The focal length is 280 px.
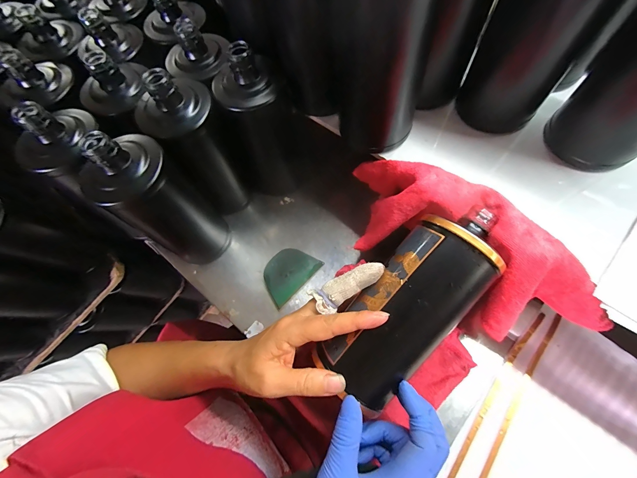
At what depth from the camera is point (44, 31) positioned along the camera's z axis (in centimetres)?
33.4

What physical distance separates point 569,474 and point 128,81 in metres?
0.621

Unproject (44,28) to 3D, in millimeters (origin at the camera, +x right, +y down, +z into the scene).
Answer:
(-323, -248, 332)

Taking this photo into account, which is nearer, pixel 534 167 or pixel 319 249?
pixel 534 167

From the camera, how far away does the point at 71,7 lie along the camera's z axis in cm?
37.5

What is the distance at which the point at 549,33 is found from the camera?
218mm

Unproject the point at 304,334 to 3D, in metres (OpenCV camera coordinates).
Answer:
(-0.011, 0.076, 0.225)

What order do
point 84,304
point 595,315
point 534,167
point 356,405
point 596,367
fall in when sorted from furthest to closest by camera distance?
1. point 84,304
2. point 596,367
3. point 534,167
4. point 595,315
5. point 356,405

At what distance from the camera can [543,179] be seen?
282 millimetres

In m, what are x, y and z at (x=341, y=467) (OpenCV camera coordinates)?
(0.016, 0.160, 0.198)

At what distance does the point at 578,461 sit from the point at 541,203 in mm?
271

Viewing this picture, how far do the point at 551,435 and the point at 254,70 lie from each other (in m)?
0.490

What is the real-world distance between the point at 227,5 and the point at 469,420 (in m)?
0.518

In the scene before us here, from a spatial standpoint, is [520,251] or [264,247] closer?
[520,251]

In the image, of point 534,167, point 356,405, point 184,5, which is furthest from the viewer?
point 184,5

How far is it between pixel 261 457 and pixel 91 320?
0.466 meters

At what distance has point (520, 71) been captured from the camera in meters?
0.249

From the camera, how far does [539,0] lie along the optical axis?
20.6 centimetres

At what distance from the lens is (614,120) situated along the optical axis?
240 millimetres

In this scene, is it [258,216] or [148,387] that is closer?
[148,387]

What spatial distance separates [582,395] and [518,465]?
4.19 inches

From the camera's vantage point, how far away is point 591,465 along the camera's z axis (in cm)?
29.2

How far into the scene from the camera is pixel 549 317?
1.108 ft
